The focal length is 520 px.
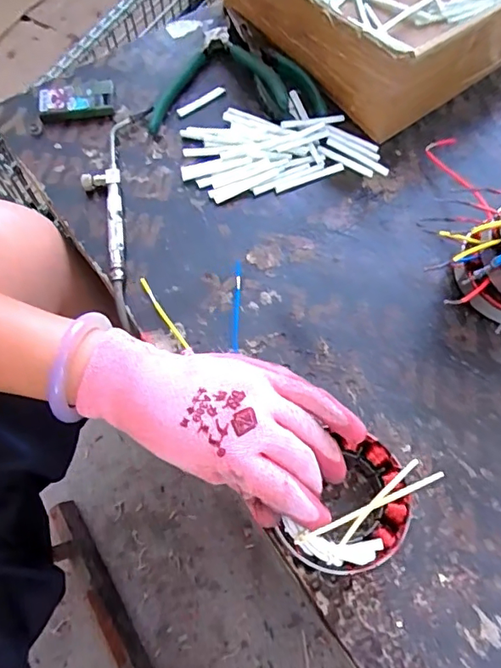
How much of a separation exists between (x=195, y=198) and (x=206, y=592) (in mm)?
663

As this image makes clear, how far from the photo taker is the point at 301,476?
0.30 m

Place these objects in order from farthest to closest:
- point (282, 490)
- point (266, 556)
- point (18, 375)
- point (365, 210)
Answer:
1. point (266, 556)
2. point (365, 210)
3. point (18, 375)
4. point (282, 490)

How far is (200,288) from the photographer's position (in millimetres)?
412

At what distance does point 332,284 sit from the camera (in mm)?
415

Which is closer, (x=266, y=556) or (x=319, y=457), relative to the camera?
(x=319, y=457)

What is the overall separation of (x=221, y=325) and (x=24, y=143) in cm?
25.9

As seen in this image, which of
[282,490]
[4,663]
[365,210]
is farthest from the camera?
[365,210]

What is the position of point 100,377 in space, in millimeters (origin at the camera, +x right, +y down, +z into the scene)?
(-86, 25, 300)

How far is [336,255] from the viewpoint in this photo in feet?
1.39

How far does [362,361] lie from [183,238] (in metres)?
0.17

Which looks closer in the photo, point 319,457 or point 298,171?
point 319,457

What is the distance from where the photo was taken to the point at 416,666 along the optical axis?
1.026 feet

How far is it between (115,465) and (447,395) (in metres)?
0.69

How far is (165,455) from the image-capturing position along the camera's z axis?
306 millimetres

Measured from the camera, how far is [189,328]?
1.316ft

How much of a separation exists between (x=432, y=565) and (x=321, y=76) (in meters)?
0.42

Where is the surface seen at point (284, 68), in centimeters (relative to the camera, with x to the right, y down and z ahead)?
(3.2, -25.0, 48.9)

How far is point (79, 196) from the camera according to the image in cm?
44.4

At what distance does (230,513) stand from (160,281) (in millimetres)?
584

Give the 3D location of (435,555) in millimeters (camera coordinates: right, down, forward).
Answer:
(120, 144, 339)

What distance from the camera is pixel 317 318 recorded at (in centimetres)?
40.4

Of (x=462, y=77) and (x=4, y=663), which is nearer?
(x=4, y=663)
